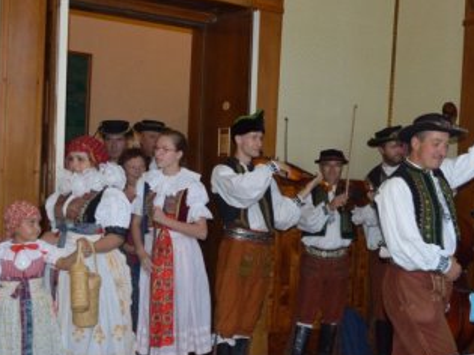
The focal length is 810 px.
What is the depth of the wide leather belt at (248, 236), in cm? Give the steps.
Edge pixels: (224, 231), (273, 239)
True size ≈ 31.6 cm
Size in pixels = √((273 − 224)² + (239 − 231)²) = 50 px
Depth = focal length × true size / size in pixels = 810 × 31.6 / 50 = 511.9 cm
